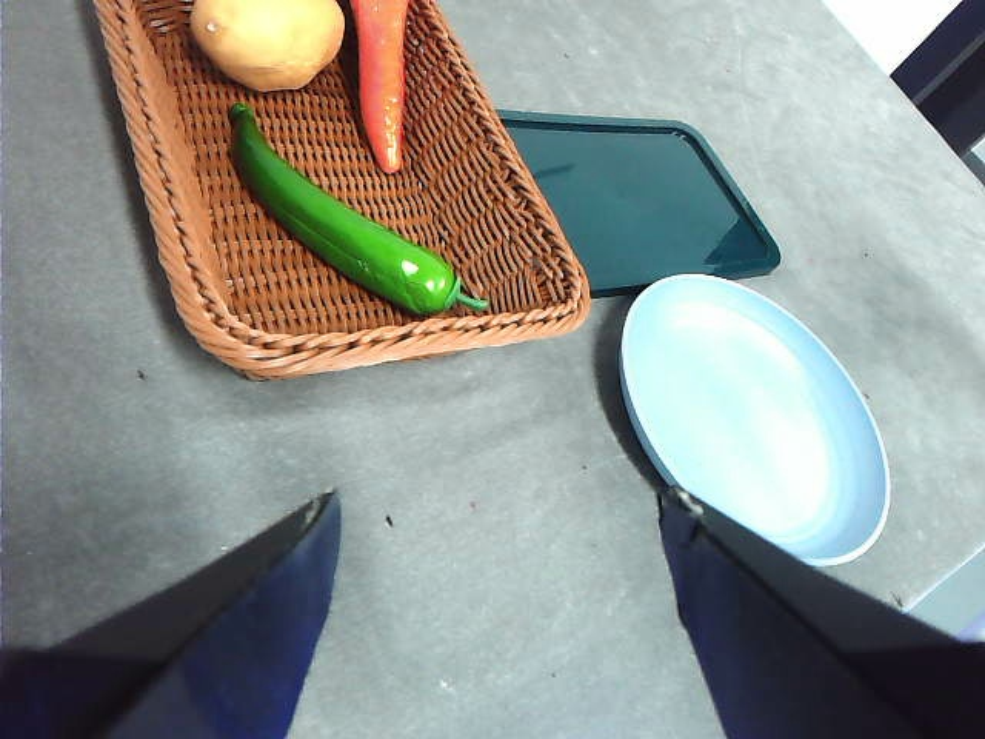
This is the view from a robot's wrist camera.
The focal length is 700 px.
Operator question: how far should I jog the arm left/right and up/down to center on the glossy dark green pepper?
Answer: Left 0.080 metres, then up 0.014 metres
How do I reposition the tool tip sideways and up or down so it's aimed at the tan potato?
Answer: Left 0.121 metres, then up 0.106 metres
lateral/vertical alignment correction for the orange-red carrot
Answer: Left 0.071 metres, then up 0.087 metres
For alignment with the blue plate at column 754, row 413, what lateral step should the arm take?
Answer: Right 0.163 metres
Does the TCP fall short of the brown wicker basket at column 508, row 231 after 0.7 metres along its heading?
Answer: No
